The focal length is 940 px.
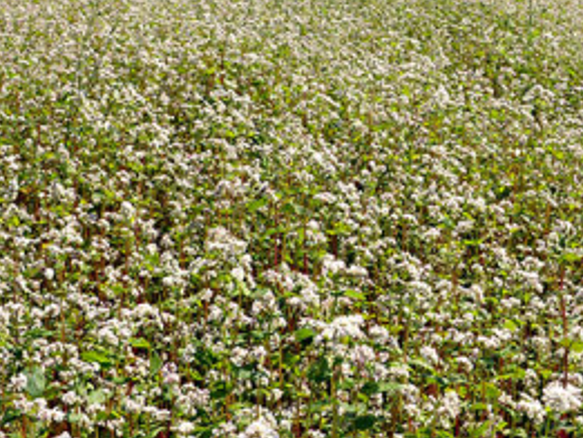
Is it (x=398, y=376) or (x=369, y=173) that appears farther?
(x=369, y=173)

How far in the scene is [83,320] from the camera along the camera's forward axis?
623cm

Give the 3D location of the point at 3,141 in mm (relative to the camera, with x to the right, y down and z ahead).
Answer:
(-2831, -792, 9818)

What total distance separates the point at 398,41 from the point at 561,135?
5.27m

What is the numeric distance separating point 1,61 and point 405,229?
6826 millimetres

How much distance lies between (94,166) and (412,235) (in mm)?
3418

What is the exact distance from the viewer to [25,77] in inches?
460

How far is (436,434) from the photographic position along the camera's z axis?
4.60 m

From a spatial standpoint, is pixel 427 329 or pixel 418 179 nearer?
pixel 427 329

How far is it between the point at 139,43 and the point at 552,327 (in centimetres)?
892

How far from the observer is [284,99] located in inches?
437

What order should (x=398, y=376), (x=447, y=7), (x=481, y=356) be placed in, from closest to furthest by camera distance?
(x=398, y=376) < (x=481, y=356) < (x=447, y=7)

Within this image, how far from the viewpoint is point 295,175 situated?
25.3 feet

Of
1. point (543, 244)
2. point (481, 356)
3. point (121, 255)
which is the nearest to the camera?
point (481, 356)

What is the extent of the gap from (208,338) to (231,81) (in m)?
7.09

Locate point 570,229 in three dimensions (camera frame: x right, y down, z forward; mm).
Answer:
(2342, 91, 7696)

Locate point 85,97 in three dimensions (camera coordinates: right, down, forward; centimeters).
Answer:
(-223, -136, 1066)

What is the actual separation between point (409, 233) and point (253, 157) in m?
2.14

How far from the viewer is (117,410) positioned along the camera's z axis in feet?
16.8

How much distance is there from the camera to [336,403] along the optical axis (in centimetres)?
386

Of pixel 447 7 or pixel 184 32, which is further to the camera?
pixel 447 7

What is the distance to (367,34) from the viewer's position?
15.4 metres

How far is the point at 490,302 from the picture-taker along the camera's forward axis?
21.9 ft
